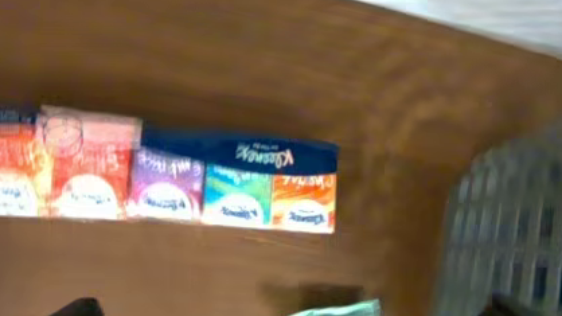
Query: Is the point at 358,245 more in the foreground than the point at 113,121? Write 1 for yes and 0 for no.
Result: 0
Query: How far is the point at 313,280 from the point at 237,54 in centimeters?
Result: 21.9 centimetres.
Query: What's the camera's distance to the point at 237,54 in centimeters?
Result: 41.2 centimetres.
